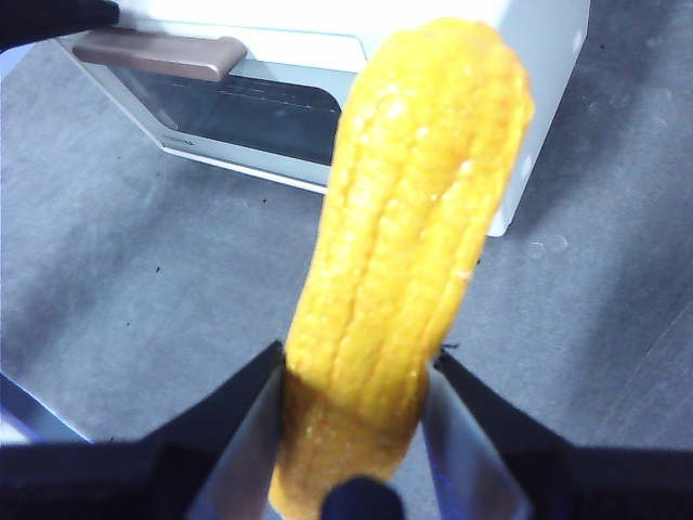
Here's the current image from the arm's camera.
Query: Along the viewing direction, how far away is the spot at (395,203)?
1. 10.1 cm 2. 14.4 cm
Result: 1. 10.1 cm
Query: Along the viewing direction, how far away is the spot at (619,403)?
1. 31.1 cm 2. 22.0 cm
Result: 1. 31.1 cm
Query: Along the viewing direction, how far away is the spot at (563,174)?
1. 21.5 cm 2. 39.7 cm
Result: 2. 39.7 cm
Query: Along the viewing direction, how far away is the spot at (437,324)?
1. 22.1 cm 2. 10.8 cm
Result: 2. 10.8 cm
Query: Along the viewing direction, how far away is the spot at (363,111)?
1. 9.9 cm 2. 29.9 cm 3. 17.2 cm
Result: 1. 9.9 cm
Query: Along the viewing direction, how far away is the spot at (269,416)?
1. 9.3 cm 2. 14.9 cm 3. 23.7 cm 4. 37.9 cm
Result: 1. 9.3 cm
